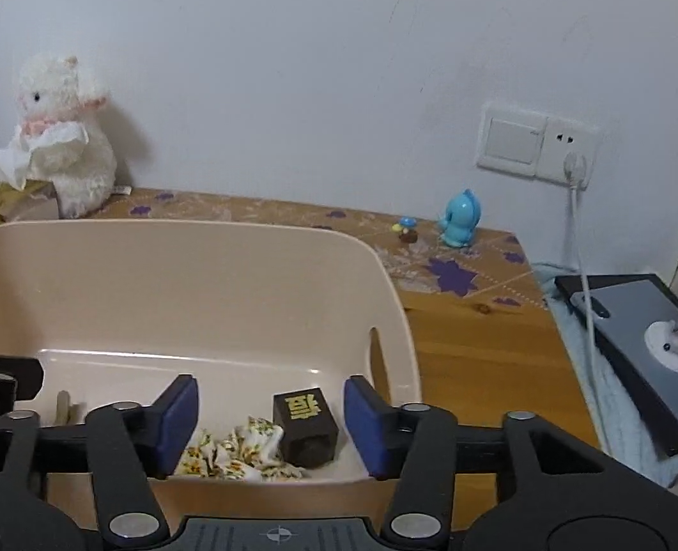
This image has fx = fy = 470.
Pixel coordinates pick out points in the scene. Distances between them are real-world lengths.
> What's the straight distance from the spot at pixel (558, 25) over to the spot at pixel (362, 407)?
60.0 cm
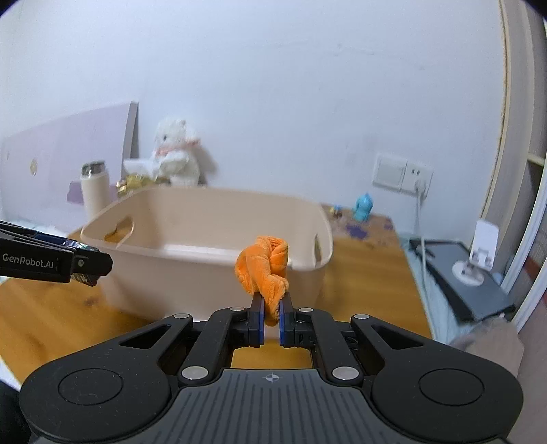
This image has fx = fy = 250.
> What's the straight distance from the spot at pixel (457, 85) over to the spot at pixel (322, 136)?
44.0 cm
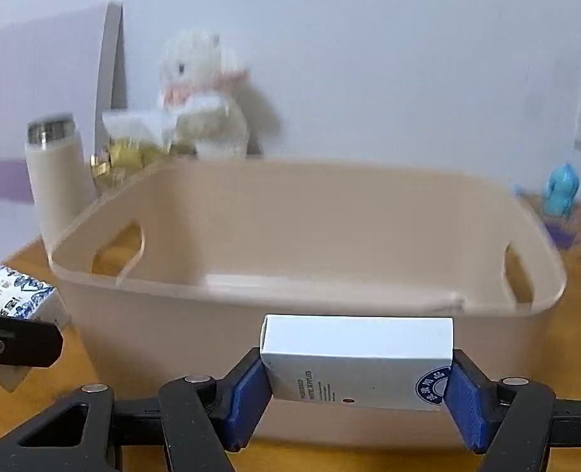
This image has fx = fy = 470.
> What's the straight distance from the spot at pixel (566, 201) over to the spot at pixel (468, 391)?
57.9 cm
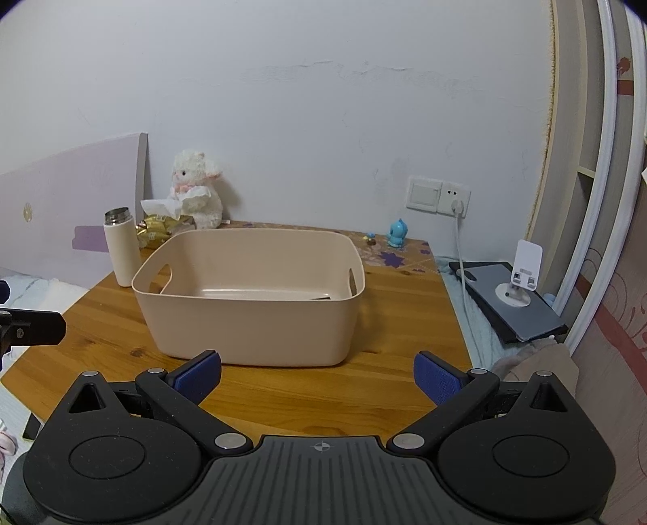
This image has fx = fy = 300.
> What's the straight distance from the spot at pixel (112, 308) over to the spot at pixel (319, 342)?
40.2 cm
